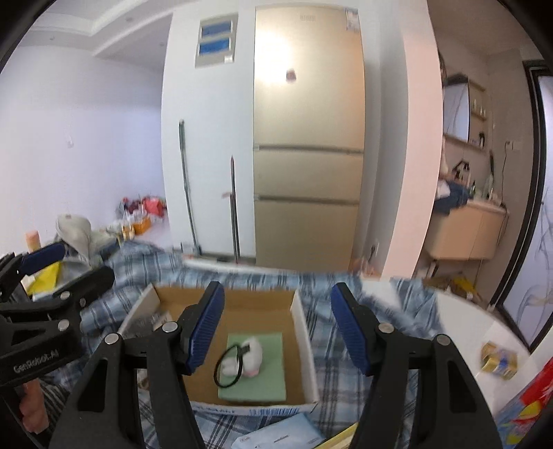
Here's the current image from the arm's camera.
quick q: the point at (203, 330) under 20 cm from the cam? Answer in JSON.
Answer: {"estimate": true}
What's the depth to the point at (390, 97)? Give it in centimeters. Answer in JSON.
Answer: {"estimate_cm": 98.8}
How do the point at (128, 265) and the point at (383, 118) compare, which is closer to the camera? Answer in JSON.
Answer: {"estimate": "point at (128, 265)"}
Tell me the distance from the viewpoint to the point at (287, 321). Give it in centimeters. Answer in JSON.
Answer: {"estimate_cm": 30.3}
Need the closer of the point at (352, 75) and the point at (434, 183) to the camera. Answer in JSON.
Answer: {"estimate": "point at (352, 75)"}
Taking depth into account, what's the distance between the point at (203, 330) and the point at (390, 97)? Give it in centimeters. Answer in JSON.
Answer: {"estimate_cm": 146.3}
